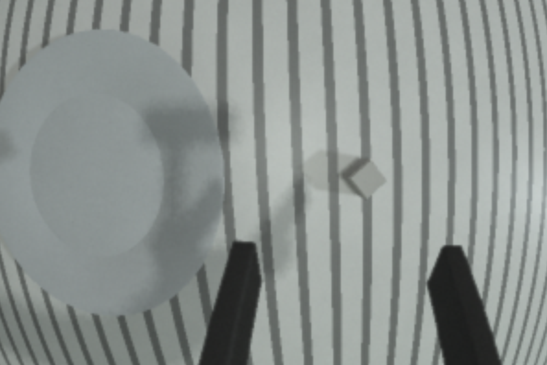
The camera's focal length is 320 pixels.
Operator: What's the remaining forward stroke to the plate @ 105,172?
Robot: ~11.5 centimeters
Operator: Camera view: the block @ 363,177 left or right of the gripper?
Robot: Right
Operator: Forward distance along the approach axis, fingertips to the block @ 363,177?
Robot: ~13.8 centimeters
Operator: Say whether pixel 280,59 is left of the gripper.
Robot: Yes
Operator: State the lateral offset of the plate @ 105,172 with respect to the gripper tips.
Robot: Left 19.3 centimeters
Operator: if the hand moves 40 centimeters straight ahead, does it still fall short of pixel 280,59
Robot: No
